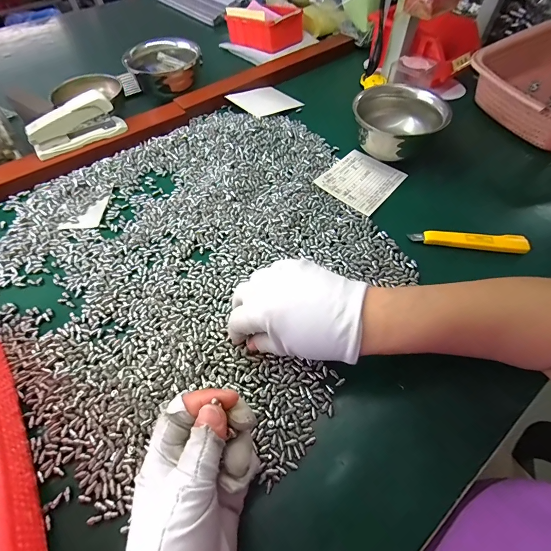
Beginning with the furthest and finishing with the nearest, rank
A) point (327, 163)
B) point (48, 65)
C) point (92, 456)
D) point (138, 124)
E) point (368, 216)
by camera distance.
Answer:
point (48, 65) → point (138, 124) → point (327, 163) → point (368, 216) → point (92, 456)

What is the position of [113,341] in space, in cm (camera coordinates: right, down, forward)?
(-16.0, 6.5, 31.1)

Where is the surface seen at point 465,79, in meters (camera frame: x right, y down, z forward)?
(0.330, -0.340, 0.532)

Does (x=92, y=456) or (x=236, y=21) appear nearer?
(x=92, y=456)

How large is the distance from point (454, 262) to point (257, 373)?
272 mm

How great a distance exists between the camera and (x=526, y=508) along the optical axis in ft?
0.708

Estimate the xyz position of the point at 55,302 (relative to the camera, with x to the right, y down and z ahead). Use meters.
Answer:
(-0.237, 0.029, 0.339)

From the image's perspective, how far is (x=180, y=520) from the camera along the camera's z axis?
165mm

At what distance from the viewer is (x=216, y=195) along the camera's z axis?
409mm

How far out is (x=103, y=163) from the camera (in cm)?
44.6

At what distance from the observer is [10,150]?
17.69 inches

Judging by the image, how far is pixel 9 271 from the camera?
0.361m

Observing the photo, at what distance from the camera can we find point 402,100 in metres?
0.442

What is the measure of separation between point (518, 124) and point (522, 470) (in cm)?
49.0

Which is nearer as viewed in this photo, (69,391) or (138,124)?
(69,391)

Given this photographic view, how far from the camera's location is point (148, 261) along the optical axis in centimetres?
36.4

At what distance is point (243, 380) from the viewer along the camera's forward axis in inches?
11.19

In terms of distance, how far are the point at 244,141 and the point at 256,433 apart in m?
0.382

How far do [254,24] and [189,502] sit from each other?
0.730 metres

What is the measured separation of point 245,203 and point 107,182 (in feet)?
0.650

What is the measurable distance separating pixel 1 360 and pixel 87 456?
131mm

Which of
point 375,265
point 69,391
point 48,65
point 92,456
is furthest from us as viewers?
point 48,65

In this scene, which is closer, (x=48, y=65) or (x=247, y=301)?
(x=247, y=301)
